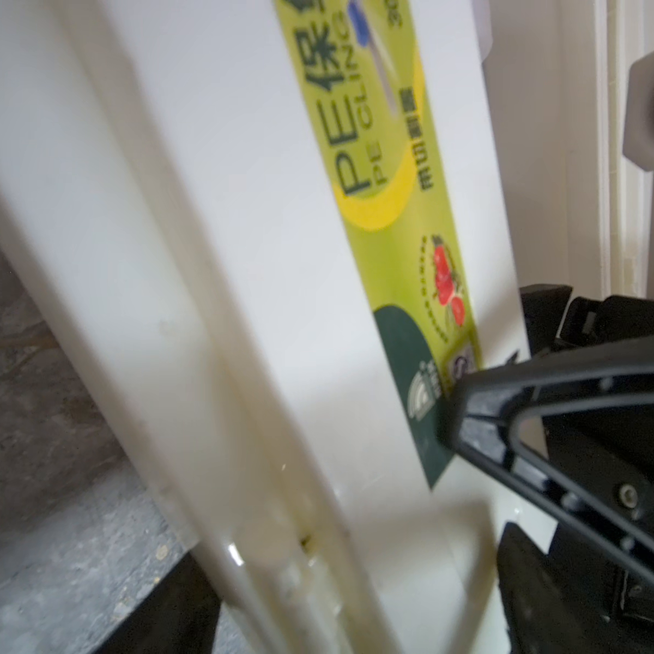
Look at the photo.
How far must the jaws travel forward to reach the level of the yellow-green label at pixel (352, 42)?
about 1.1cm
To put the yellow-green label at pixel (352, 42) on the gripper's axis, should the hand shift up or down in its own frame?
up
